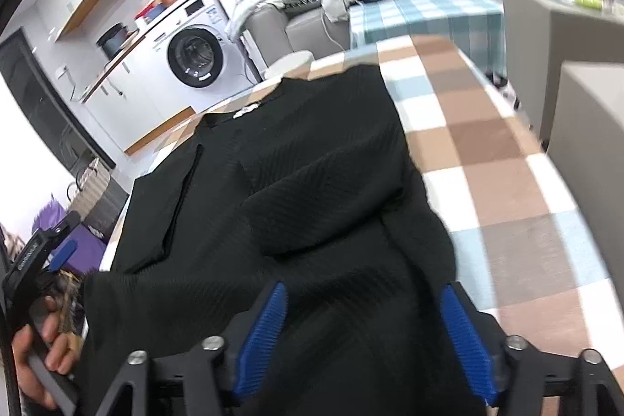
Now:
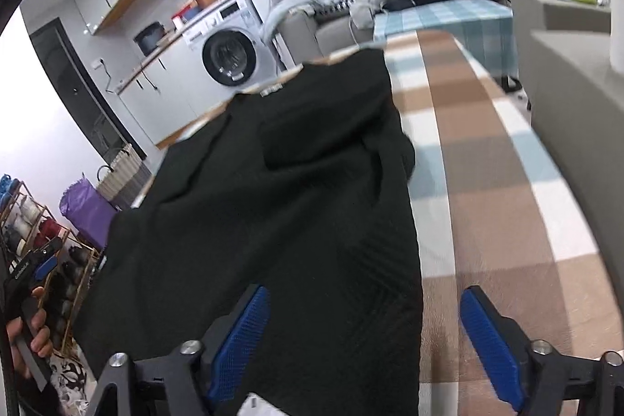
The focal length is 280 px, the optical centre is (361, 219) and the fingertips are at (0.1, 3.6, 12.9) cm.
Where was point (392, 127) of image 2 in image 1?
[418, 203]
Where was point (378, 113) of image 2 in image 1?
[399, 181]
